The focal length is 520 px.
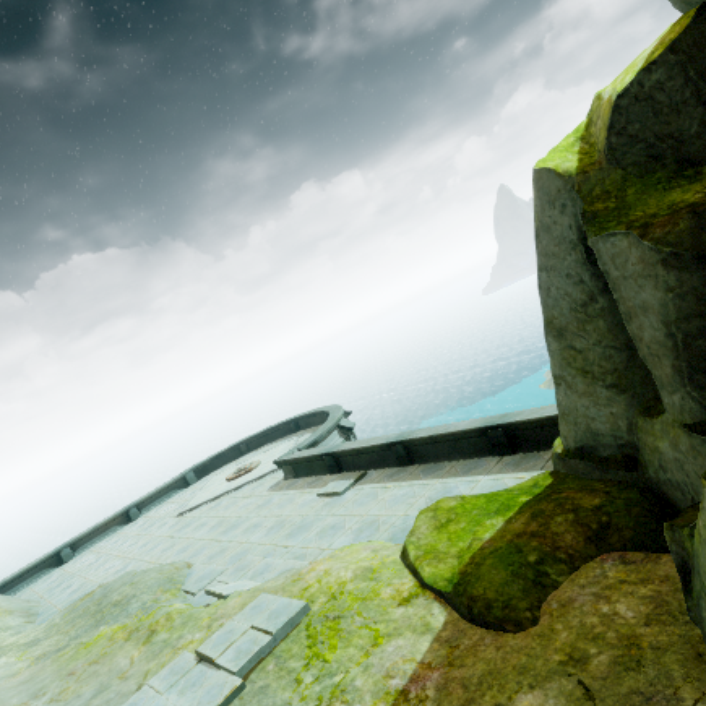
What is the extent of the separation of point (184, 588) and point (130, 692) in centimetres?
517

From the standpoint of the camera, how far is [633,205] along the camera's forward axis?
7096 millimetres

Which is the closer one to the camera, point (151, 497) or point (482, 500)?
point (482, 500)

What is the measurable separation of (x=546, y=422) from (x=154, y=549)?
16.1 m

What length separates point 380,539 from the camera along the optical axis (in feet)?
40.8

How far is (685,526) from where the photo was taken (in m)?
5.78

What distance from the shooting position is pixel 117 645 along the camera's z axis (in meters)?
11.9

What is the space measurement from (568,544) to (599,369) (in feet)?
9.12

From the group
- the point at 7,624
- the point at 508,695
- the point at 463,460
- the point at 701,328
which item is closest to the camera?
the point at 508,695

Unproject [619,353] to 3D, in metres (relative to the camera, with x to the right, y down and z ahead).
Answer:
(4.09, -0.03, 8.35)

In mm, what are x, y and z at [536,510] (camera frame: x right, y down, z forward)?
(2878, 2475, 8633)

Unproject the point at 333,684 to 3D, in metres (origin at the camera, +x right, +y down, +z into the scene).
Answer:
(-0.30, 4.47, 7.32)

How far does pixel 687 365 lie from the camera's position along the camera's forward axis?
659 cm

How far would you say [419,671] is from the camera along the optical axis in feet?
22.4

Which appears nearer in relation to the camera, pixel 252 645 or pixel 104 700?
pixel 252 645

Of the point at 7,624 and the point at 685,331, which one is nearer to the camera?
the point at 685,331

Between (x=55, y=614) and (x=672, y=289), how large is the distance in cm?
2138

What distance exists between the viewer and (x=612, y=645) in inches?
233

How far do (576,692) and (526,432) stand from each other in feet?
26.7

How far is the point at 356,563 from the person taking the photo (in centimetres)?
1047

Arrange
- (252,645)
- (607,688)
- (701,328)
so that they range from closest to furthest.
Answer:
1. (607,688)
2. (701,328)
3. (252,645)

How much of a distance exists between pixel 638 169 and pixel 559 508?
5143mm

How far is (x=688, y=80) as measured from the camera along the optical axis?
664cm
